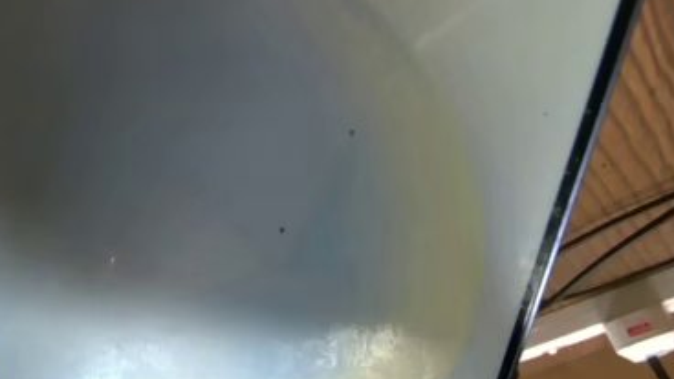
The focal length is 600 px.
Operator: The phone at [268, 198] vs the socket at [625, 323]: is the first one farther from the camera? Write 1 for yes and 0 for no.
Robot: 0
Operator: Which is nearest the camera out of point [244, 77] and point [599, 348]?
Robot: Point [244, 77]
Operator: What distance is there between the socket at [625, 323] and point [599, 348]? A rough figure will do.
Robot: 0.41 metres
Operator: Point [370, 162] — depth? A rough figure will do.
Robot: 0.07 metres
